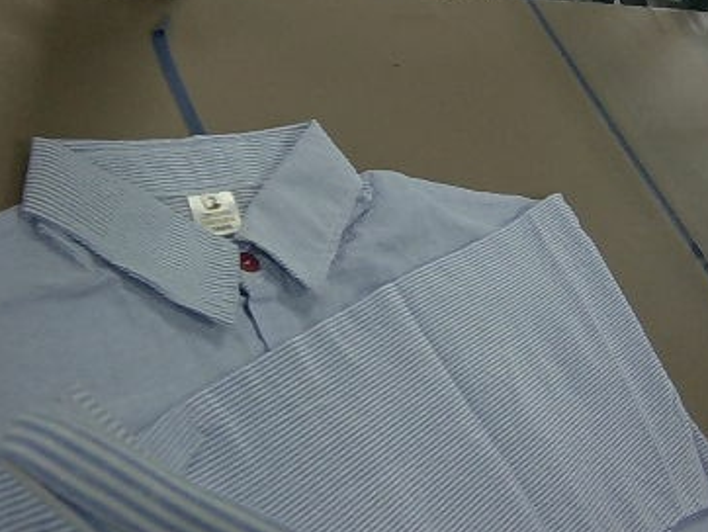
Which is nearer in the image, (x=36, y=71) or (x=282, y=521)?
(x=282, y=521)

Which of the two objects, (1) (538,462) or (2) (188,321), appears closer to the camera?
(2) (188,321)

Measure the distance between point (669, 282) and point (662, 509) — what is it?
197mm

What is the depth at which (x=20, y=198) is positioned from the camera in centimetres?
40.5

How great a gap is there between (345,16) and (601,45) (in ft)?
0.995

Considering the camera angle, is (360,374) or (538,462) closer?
(360,374)

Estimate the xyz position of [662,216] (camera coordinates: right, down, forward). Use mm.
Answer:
(239, -39, 704)

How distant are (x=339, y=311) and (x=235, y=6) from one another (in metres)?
0.216

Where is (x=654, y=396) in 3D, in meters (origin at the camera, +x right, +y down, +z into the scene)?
(0.188, 0.081, 0.572)

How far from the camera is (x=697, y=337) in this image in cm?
63.6

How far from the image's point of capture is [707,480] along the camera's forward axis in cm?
54.8

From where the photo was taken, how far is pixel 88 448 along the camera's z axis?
0.201 m

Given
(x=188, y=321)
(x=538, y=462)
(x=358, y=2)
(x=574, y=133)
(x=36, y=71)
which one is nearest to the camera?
(x=188, y=321)

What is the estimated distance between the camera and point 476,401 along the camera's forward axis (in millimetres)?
486

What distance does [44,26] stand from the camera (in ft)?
1.527

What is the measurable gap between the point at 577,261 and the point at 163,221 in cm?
29.6

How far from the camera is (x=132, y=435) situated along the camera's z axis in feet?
1.223

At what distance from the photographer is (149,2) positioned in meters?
0.516

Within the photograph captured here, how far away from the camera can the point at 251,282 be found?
1.470 feet

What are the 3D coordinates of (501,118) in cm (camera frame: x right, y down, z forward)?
(10.7, -10.7, 65.7)

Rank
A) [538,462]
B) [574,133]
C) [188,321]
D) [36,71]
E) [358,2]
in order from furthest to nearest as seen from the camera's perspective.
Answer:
[574,133] → [358,2] → [538,462] → [36,71] → [188,321]

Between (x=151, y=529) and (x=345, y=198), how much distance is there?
33.9 centimetres

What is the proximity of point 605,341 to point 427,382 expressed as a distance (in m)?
0.158
